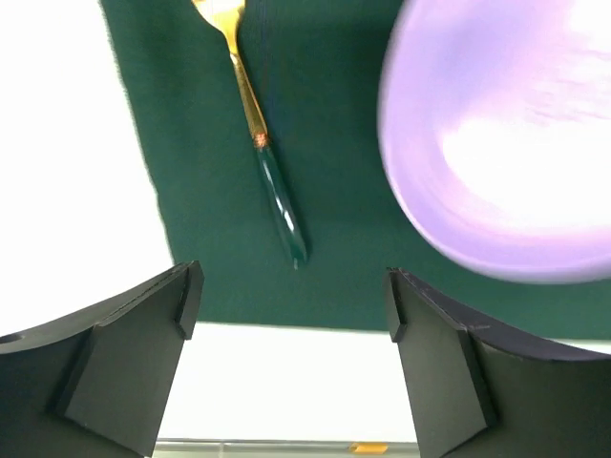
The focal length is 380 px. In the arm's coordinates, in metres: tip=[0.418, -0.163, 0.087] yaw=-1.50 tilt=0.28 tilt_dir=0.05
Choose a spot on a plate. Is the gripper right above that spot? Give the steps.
Plate: at (495, 107)
Where the gripper would land: (294, 193)
Gap right in the picture ~ 0.095 m
Gap up in the picture ~ 0.049 m
Picture right, in the arm's axes = (cos(yaw), sin(yaw)) = (cos(-1.50), sin(-1.50)) = (0.071, -0.997)
Picture up, in the arm's axes = (-sin(yaw), cos(yaw)) = (0.997, 0.071)
Move = gap right * picture right + gap up * picture up = 0.095 * (0.071, -0.997) + 0.049 * (0.997, 0.071) = (0.056, -0.091) m
New position = tip + move = (0.418, -0.163) + (0.056, -0.091) = (0.474, -0.254) m
Length of the move = sqrt(0.056**2 + (-0.091)**2) = 0.107 m
Lined up (within 0.02 m)? 0.107 >= 0.02, so no
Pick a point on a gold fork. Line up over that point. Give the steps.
Gold fork: at (223, 13)
Where the gripper would land: (294, 193)
Gap right in the picture ~ -0.028 m
Gap up in the picture ~ 0.086 m
Picture right, in the arm's axes = (cos(yaw), sin(yaw)) = (cos(-1.50), sin(-1.50)) = (0.071, -0.997)
Picture up, in the arm's axes = (-sin(yaw), cos(yaw)) = (0.997, 0.071)
Move = gap right * picture right + gap up * picture up = -0.028 * (0.071, -0.997) + 0.086 * (0.997, 0.071) = (0.084, 0.034) m
New position = tip + move = (0.418, -0.163) + (0.084, 0.034) = (0.502, -0.129) m
Length of the move = sqrt(0.084**2 + 0.034**2) = 0.091 m
Lined up to begin with (within 0.02 m)? 0.091 >= 0.02, so no
